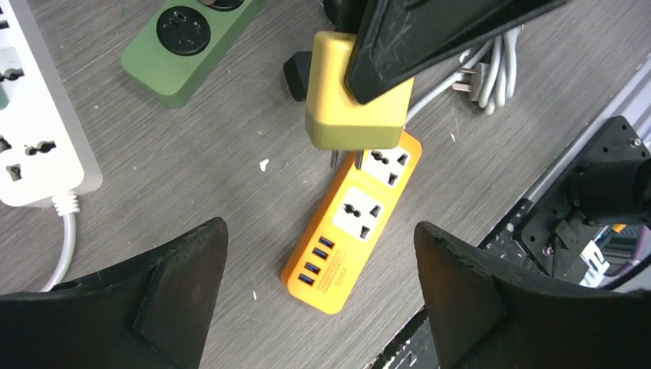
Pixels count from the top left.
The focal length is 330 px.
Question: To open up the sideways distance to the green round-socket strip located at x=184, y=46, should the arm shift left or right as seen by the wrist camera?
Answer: right

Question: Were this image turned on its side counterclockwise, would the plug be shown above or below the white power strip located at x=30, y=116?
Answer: above

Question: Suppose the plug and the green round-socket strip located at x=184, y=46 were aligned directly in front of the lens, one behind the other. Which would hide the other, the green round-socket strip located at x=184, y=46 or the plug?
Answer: the plug

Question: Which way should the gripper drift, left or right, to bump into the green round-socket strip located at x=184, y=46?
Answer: left

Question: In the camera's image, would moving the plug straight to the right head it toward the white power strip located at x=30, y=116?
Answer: no

